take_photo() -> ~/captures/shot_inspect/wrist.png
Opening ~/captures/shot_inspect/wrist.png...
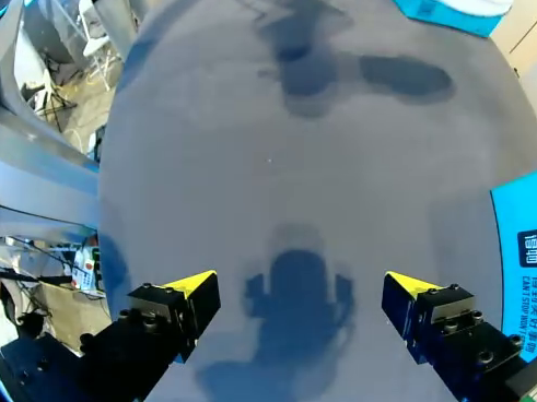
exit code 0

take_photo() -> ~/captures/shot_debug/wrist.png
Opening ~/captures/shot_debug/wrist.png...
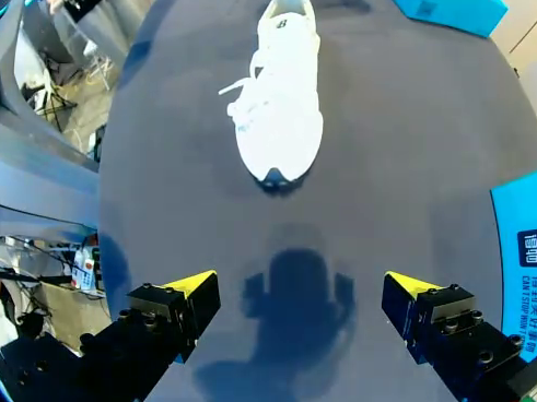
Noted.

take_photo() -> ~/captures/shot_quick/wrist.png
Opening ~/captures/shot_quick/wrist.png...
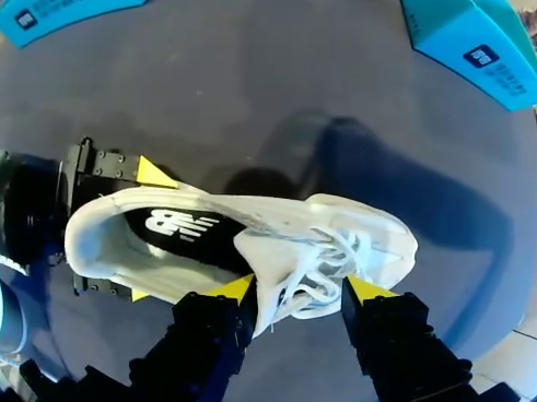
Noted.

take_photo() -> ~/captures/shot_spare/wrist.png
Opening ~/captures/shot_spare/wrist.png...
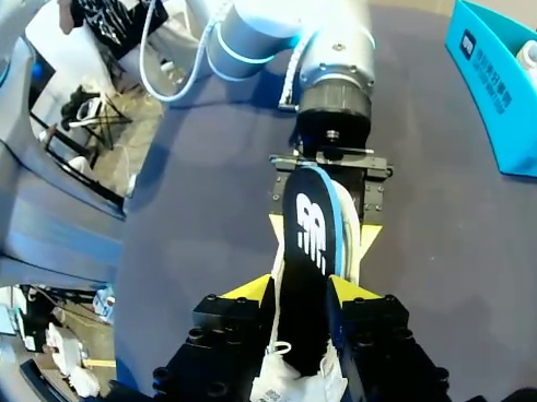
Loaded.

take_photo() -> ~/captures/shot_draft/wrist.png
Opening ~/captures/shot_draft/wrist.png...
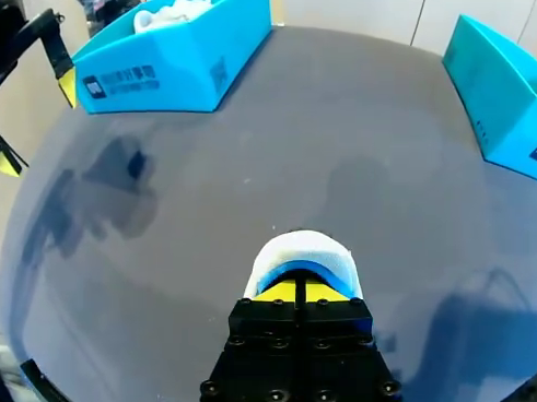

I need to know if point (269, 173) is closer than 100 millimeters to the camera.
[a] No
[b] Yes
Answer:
a
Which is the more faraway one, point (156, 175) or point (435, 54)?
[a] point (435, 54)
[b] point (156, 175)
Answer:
a
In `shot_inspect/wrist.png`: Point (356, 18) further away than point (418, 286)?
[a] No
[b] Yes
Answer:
b
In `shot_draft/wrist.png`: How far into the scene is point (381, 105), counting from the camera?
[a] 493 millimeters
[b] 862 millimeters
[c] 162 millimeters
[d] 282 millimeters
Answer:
d
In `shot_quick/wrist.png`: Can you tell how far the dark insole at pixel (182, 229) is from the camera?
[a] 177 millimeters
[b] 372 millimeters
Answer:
a
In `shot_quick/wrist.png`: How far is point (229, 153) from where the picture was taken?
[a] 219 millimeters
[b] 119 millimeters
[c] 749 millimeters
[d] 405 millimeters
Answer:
a
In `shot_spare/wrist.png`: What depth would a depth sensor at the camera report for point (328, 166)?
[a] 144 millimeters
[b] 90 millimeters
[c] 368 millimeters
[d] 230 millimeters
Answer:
d
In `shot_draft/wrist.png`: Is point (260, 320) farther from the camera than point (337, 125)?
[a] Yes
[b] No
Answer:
b
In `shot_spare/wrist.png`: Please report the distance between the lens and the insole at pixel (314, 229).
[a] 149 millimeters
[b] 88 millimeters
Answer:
a
